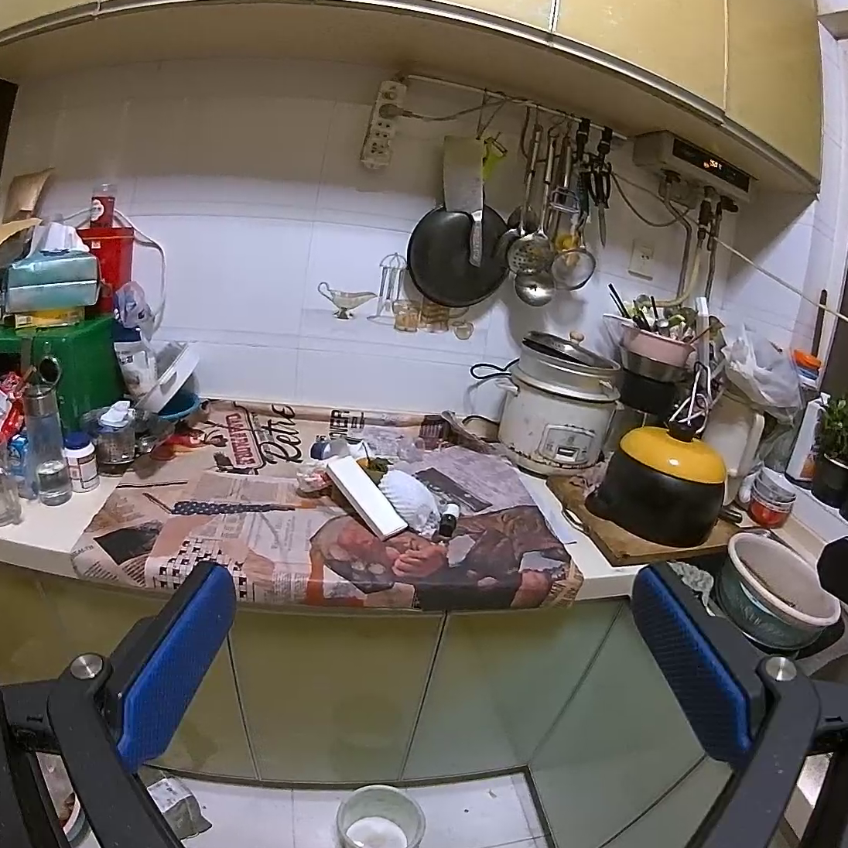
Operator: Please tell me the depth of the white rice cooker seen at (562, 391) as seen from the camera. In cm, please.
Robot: 91
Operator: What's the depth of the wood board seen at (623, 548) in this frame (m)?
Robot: 0.74
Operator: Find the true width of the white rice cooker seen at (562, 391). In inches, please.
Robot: 9
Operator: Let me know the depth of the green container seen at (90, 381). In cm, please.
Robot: 71
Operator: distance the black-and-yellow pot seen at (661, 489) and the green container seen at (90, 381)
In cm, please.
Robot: 105
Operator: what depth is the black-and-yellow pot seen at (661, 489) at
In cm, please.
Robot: 75
